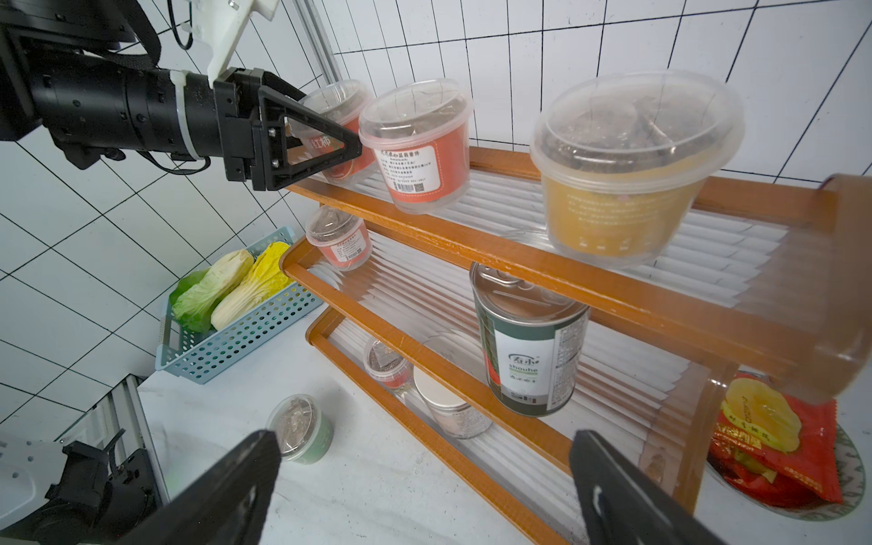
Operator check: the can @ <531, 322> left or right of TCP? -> Right.
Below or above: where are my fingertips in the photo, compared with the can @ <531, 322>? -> Below.
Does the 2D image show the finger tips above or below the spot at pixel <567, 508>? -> Above.
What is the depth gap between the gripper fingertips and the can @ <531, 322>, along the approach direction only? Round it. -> 8 cm.
